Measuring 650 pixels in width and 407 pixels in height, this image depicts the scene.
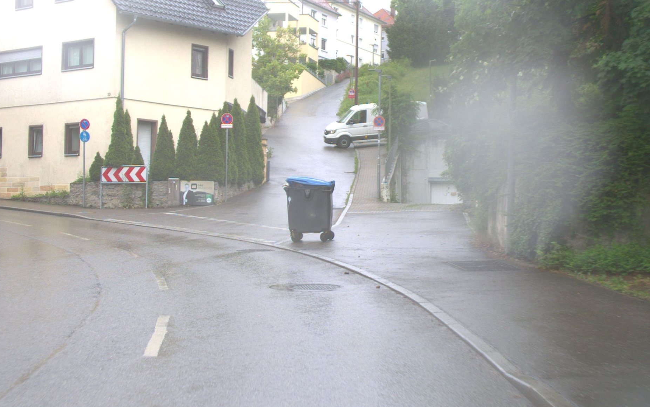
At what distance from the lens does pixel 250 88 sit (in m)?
50.8

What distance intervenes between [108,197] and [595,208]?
27132 mm

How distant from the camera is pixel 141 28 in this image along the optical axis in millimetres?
44834

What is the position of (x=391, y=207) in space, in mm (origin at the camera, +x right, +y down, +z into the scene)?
(2187, 147, 39542)

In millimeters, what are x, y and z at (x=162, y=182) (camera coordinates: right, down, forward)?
(-5729, -743, 42240)

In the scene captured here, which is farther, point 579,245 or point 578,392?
point 579,245

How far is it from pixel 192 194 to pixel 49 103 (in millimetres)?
8846

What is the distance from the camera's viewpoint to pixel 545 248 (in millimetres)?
19717

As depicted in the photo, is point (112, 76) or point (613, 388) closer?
point (613, 388)

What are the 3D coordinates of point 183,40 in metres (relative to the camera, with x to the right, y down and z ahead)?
(-5.51, -6.30, 46.56)

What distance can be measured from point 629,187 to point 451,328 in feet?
23.1

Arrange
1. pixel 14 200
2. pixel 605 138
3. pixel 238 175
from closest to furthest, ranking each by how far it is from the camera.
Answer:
pixel 605 138 < pixel 238 175 < pixel 14 200

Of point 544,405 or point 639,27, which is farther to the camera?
point 639,27

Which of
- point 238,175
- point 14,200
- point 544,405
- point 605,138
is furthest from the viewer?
point 14,200

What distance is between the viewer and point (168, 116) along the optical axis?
45987mm

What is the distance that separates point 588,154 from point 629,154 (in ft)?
2.11

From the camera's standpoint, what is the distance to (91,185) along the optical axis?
44020mm

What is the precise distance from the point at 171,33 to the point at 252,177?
6.69 m

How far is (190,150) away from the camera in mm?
42112

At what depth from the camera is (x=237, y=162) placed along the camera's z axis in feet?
140

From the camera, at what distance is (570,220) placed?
1882 cm

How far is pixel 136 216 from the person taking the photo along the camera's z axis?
37.8 meters

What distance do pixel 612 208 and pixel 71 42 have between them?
3196 centimetres
